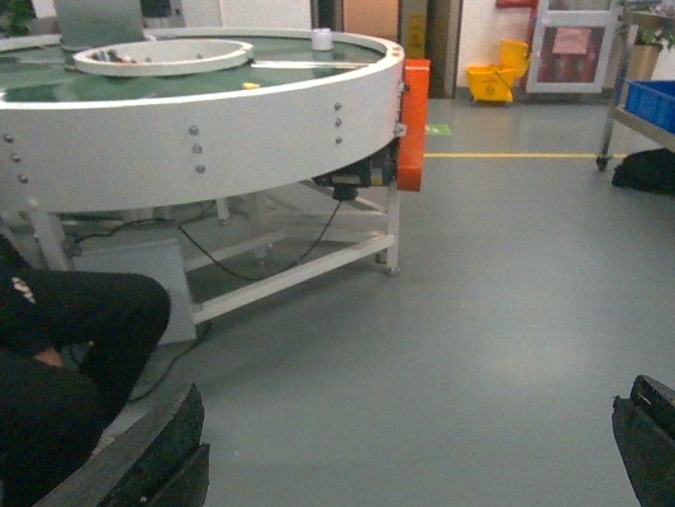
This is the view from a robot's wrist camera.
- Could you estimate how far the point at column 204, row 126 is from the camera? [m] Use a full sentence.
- The z-distance from the camera to the point at column 204, row 126 is 1.170 meters.
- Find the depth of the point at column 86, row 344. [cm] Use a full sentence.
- The camera is separated from the point at column 86, row 344 by 114.8 centimeters.
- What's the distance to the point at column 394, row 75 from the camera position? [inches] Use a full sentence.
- From the viewpoint of this photo, the point at column 394, row 75 is 61.2 inches away.
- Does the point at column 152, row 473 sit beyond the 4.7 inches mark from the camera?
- No
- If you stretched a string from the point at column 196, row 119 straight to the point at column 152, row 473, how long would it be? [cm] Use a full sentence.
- The point at column 196, row 119 and the point at column 152, row 473 are 116.1 centimeters apart.
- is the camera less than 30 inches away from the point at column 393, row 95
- No
